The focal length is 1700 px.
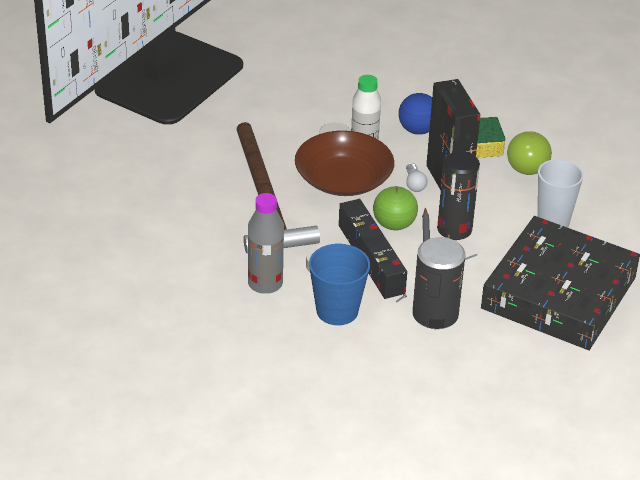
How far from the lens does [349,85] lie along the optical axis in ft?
9.321

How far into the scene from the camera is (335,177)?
104.29 inches

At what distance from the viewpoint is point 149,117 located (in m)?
2.751

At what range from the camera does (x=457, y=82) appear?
8.462 feet

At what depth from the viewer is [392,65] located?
9.475 ft

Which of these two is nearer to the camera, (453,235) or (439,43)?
(453,235)

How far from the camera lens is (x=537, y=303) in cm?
237.9

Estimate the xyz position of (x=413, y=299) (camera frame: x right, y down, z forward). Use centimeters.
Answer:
(13.2, 8.4, 240.7)

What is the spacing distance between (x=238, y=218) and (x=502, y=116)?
0.502 meters

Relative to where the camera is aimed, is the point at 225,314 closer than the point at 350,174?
Yes

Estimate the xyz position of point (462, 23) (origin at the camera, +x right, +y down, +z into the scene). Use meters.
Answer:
(0.250, -0.380, 2.990)

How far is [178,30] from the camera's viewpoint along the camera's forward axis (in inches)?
116.12

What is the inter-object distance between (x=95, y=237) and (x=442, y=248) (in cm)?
53.5

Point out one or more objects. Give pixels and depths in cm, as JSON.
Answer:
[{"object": "bottle", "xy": [265, 246], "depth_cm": 239.1}]

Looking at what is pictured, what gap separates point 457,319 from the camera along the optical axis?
2414mm

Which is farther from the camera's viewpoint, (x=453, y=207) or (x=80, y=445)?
(x=453, y=207)

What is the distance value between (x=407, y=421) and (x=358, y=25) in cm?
93.9

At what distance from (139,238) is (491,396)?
0.589 meters
